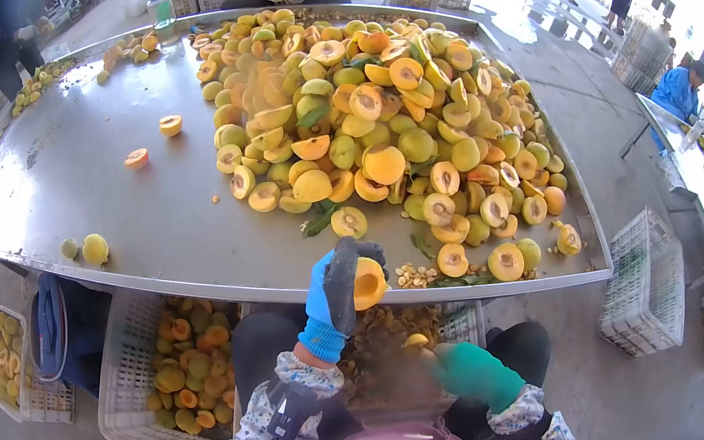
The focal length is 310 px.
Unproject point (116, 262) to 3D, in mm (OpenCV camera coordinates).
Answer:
(-466, 89, 470)

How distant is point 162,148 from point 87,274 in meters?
0.361

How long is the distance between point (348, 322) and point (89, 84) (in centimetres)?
130.3

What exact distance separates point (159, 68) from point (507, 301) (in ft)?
4.765

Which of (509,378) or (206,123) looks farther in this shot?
(206,123)

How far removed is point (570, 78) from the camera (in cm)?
174.9

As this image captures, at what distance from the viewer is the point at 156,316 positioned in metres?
0.685

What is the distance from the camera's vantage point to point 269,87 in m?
0.578

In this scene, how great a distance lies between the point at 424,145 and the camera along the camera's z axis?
0.528 metres

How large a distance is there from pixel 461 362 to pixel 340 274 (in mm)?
210

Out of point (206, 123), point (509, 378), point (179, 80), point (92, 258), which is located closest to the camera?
point (509, 378)

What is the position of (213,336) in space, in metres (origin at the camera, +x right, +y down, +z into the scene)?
(-0.368, 0.314, 0.715)

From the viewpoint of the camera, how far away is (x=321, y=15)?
98.9 centimetres

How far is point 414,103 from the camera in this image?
523 millimetres

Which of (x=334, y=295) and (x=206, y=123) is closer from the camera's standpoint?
(x=334, y=295)

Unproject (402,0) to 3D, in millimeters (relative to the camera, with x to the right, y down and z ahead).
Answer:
(357, -1451, 1629)

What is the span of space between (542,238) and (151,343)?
1.013 meters

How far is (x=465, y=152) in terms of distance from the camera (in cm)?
53.7

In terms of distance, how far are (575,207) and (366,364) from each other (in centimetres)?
65.9

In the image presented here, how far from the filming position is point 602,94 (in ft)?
5.526

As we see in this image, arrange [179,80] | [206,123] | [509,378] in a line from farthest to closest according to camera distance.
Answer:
[179,80]
[206,123]
[509,378]

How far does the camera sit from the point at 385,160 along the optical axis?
20.04 inches

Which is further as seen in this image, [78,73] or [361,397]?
[78,73]
